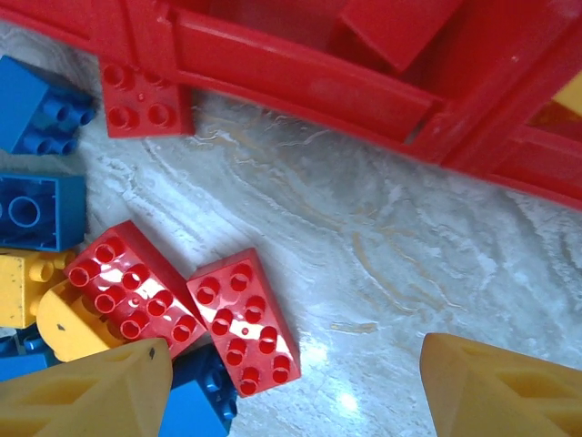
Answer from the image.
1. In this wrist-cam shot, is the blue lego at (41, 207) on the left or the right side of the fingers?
left
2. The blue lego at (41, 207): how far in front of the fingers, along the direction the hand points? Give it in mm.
approx. 68 millimeters
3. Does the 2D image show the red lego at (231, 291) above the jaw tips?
yes
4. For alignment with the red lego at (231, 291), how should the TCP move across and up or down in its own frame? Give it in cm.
left by 2.8 centimeters; down by 2.5 centimeters
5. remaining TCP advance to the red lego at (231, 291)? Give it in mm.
approx. 61 millimeters
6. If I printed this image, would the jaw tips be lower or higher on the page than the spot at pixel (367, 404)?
higher
